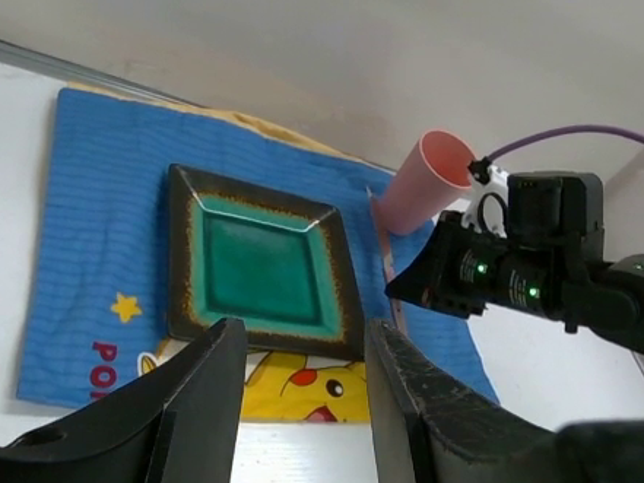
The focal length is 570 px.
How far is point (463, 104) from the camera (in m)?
0.795
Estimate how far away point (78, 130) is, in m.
0.560
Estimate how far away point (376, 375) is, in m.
0.120
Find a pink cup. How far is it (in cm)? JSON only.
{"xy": [424, 181], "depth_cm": 65.8}
